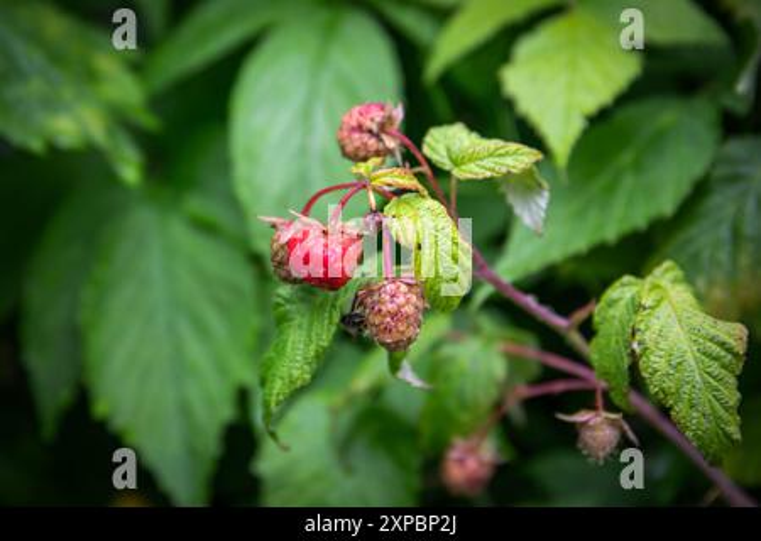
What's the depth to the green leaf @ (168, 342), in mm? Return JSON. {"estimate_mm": 415}
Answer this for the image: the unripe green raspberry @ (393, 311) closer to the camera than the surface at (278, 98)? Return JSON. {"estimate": true}
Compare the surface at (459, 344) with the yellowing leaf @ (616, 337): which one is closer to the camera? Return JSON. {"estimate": "yellowing leaf @ (616, 337)"}
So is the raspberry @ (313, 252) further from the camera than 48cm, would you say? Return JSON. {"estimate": false}
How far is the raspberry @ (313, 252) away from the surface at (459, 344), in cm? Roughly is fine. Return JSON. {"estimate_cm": 13}
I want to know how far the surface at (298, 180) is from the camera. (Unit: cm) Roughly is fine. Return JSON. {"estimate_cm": 39}
